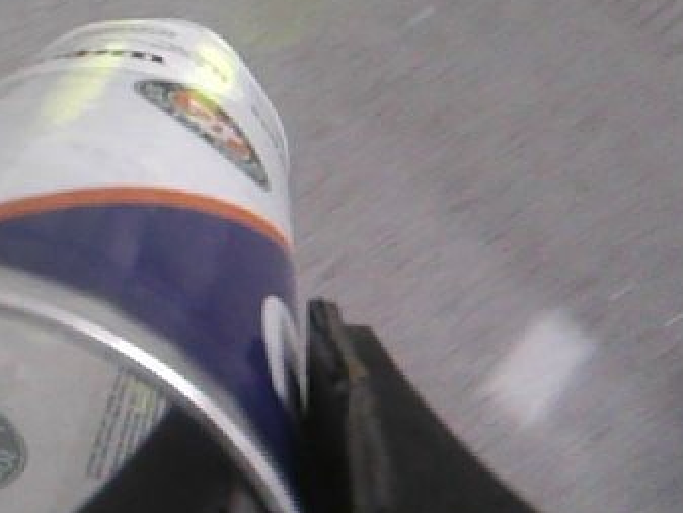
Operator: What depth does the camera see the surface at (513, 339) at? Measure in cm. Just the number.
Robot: 47.1
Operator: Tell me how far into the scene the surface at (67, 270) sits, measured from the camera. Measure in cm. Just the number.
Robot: 9.6
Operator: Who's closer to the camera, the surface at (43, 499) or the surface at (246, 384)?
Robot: surface at (246, 384)
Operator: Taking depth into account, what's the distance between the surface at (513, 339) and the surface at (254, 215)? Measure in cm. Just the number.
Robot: 34.5
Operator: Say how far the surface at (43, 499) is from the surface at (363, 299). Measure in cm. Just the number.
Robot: 30.1
